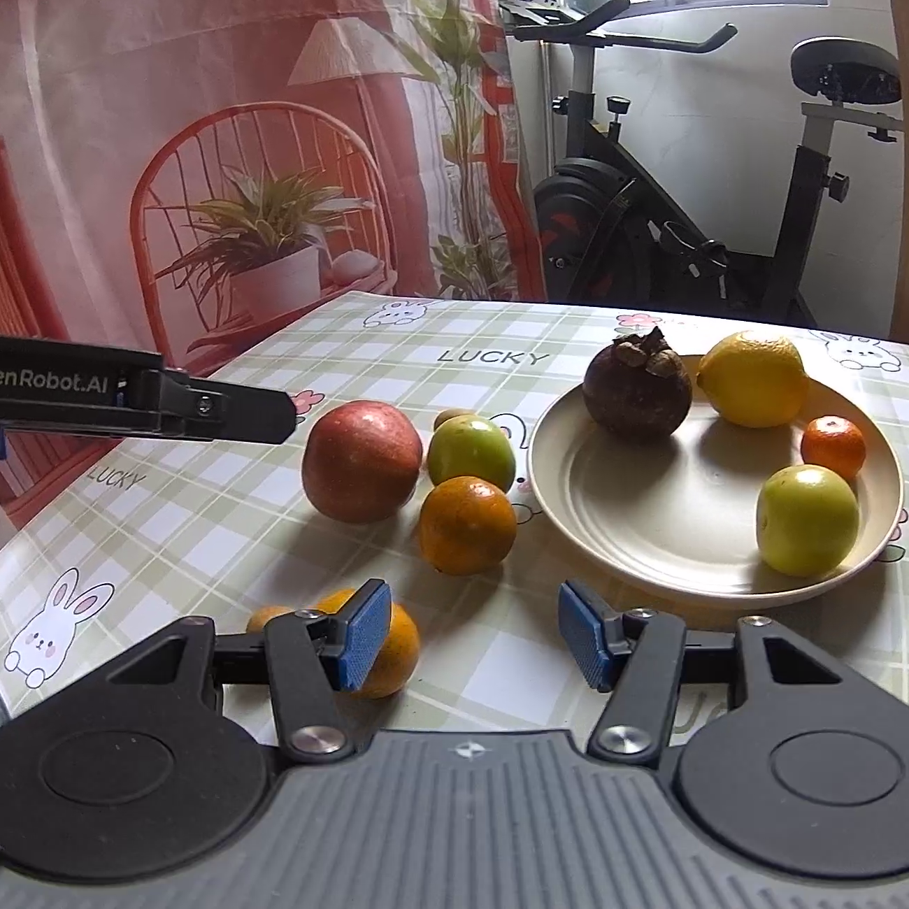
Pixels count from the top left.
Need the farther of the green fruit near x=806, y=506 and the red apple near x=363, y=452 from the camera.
The red apple
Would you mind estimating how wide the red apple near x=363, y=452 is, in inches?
Roughly 2.3 inches
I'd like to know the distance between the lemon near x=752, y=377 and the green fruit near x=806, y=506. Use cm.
Roughly 10.3 centimetres
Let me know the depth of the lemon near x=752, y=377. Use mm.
Roughly 251 millimetres
